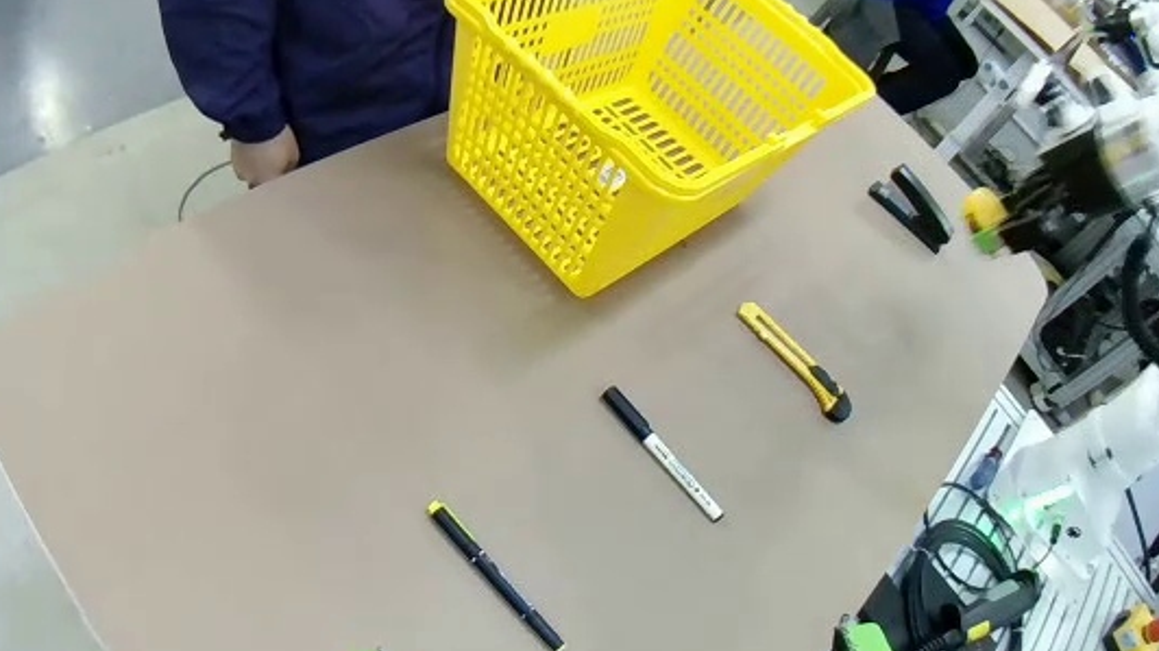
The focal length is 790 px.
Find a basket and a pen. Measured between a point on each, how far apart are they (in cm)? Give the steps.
Basket: pixel (652, 81), depth ~ 81.7 cm
Pen: pixel (495, 578), depth ~ 52.9 cm
Difference in the image plane ~ 50.1 cm
Depth difference = 81.7 - 52.9 = 28.8 cm
Straight-line distance = sqrt(difference in the image plane**2 + depth difference**2) = sqrt(50.1**2 + 28.8**2) = 57.8 cm
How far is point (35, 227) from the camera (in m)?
1.457
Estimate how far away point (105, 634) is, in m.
0.426
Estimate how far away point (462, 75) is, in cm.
58.4
